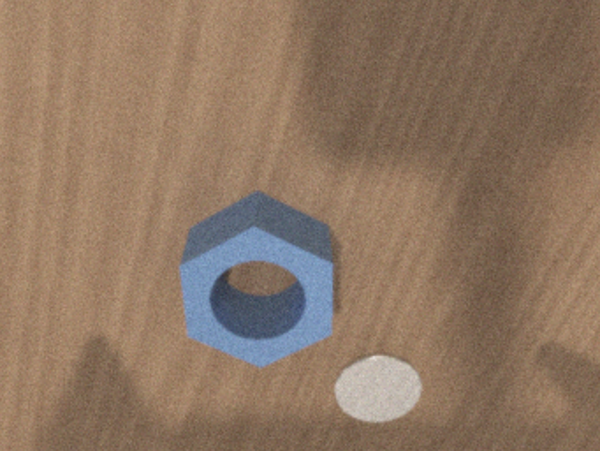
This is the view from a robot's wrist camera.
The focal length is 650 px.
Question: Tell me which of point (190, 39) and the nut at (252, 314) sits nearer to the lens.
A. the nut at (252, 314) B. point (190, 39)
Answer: B. point (190, 39)

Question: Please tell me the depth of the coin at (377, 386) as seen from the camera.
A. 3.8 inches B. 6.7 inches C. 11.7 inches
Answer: B. 6.7 inches

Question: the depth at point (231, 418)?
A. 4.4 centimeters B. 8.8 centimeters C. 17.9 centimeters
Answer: C. 17.9 centimeters

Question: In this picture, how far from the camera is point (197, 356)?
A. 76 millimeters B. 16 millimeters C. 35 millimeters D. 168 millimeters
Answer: D. 168 millimeters

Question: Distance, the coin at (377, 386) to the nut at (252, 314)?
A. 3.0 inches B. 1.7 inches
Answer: B. 1.7 inches

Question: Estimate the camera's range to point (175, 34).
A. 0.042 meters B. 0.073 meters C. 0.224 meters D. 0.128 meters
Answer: D. 0.128 meters

